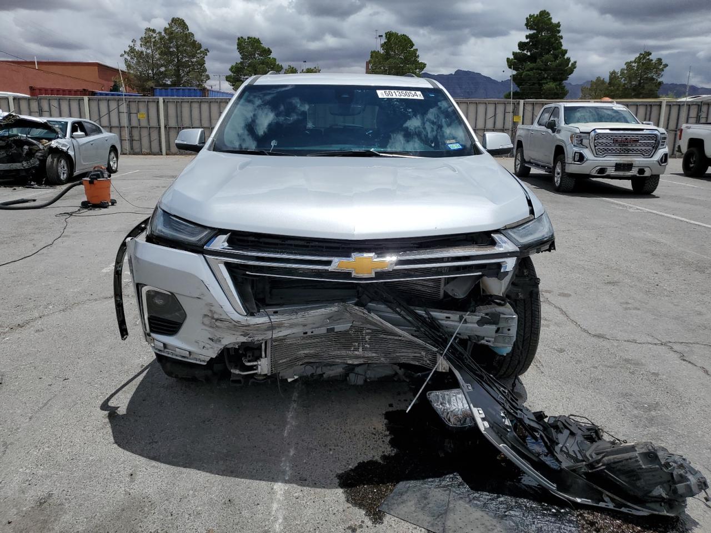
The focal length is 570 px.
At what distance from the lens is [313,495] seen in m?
2.43

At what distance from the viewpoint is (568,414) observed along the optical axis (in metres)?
3.08

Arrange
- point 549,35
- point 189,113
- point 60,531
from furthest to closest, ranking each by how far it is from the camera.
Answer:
point 549,35 > point 189,113 > point 60,531

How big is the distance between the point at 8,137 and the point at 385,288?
12300mm

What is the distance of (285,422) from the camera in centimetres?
299

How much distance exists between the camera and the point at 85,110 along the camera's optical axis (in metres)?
25.3

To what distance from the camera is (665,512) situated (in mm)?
2203

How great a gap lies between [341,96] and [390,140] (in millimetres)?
587

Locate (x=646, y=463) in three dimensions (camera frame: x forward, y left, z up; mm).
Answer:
(2215, -1132, -769)

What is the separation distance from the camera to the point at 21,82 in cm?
4150

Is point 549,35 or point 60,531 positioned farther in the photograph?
point 549,35

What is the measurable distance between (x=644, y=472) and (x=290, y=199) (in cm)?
186

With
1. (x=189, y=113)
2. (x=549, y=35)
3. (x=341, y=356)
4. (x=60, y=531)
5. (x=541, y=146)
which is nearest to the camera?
(x=60, y=531)

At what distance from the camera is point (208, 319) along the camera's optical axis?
2535mm

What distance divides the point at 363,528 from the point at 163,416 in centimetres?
137

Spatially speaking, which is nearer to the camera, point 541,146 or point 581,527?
point 581,527

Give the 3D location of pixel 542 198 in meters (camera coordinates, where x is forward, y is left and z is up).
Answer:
(11.12, -3.67, 1.33)

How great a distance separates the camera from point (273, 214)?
2523 millimetres

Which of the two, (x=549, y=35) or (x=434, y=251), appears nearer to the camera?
(x=434, y=251)

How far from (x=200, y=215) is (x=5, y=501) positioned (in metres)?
1.44

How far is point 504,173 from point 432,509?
6.46ft

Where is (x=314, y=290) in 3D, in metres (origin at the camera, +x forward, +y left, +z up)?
(2.79, 0.20, -0.12)

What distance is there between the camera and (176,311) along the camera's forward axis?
260 centimetres
